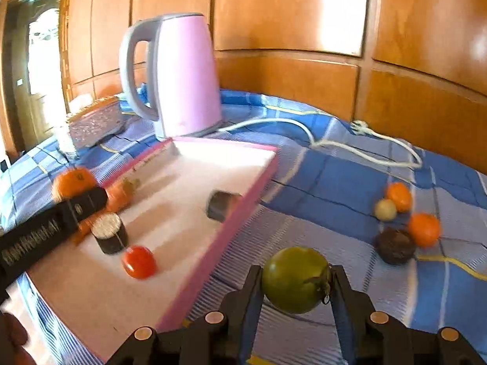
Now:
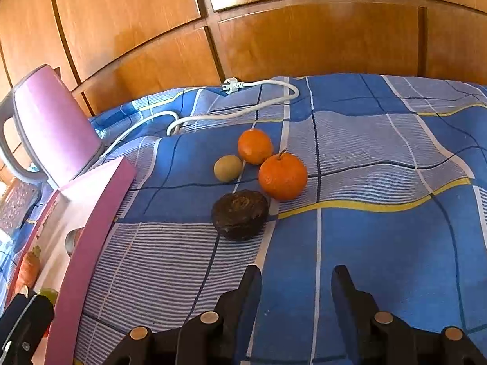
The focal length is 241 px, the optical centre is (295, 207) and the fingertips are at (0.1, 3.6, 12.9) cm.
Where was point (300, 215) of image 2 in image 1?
[433, 261]
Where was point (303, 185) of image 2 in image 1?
[434, 241]
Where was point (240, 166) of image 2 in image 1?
[395, 210]
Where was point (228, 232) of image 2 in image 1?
[394, 257]
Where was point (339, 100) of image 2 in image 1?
[449, 183]
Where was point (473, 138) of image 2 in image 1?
out of view
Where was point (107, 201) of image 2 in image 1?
[260, 182]
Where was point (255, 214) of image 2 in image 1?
[411, 251]
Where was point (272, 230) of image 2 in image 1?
[415, 266]
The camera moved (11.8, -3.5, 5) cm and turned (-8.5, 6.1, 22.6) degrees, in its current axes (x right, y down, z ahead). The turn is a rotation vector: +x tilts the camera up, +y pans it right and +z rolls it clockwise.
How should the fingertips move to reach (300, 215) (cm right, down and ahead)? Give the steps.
Match in image 1: (433, 261)
Lens distortion: too large to triangulate
Estimated depth ~ 17.8 cm
Right of the camera = (x - centre x) * depth / focal length = (300 - 295) * 17.8 / 241 = 0.4 cm
Down from the camera = (y - centre y) * depth / focal length = (215 - 207) * 17.8 / 241 = 0.6 cm
Offset = (right, down, depth) - fingertips = (0.4, 0.6, 17.8) - (0.1, 3.6, 12.9) = (0.3, -3.0, 4.9) cm
Between the fingers? no
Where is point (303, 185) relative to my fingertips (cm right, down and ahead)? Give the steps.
Match in image 1: (434, 241)
Lens distortion: too large to triangulate
Estimated depth ~ 19.0 cm
Right of the camera = (x - centre x) * depth / focal length = (303 - 295) * 19.0 / 241 = 0.6 cm
Down from the camera = (y - centre y) * depth / focal length = (185 - 207) * 19.0 / 241 = -1.7 cm
Offset = (right, down, depth) - fingertips = (0.6, -1.7, 19.0) - (0.1, 3.6, 12.9) = (0.5, -5.3, 6.1) cm
Between the fingers? no
